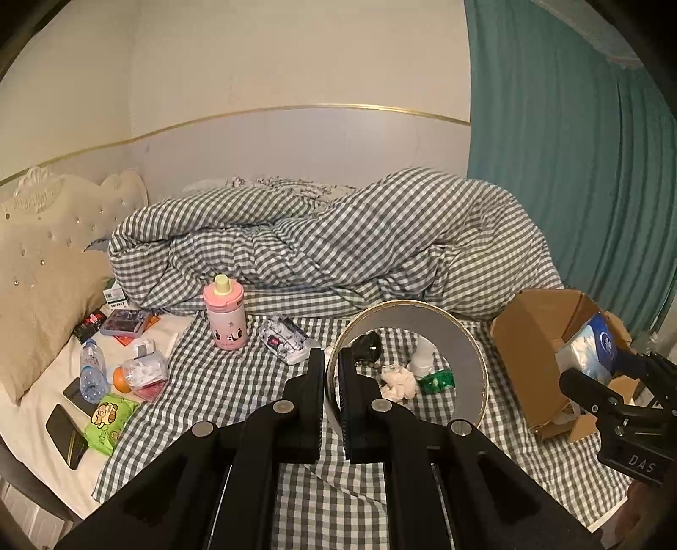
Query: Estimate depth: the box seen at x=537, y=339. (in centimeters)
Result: roughly 34.5 centimeters
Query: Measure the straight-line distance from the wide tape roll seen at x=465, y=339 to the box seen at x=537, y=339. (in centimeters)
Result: roughly 37.1 centimeters
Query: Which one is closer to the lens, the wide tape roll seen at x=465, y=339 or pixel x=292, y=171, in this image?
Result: the wide tape roll seen at x=465, y=339
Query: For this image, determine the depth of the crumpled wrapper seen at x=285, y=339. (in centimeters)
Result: roughly 51.3 centimeters
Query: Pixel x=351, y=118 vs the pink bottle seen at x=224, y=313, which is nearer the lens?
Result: the pink bottle seen at x=224, y=313
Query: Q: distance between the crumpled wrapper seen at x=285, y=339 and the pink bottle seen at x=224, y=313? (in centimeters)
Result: roughly 13.2 centimeters
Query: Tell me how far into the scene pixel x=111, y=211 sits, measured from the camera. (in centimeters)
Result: roughly 102.1 centimeters
